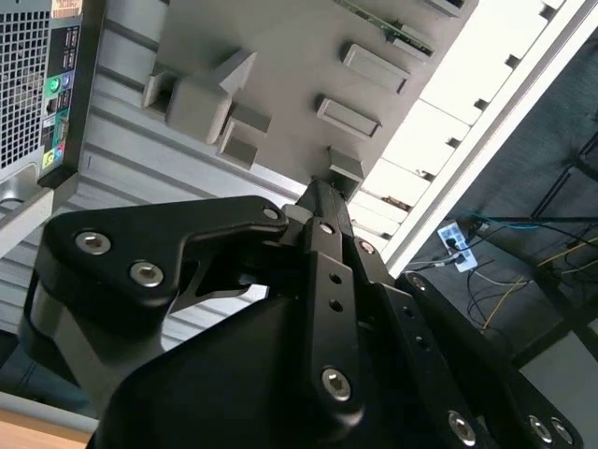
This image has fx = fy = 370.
* **distance from camera to pixel (320,290):** 3.5 inches.
* **pixel (374,162) vs pixel (590,249) nearer:** Pixel (374,162).
* **lens-to-pixel (522,352) distance:** 65.5 inches.
* **viewer distance to pixel (571,73):** 41.9 inches.
* **3D distance between pixel (590,249) and pixel (522,352):** 23.3 inches.
* **pixel (129,296) depth value:** 2.6 inches.
* **pixel (374,162) / pixel (320,290) distance:** 11.2 inches.
* **camera-to-pixel (529,251) distance:** 53.1 inches.
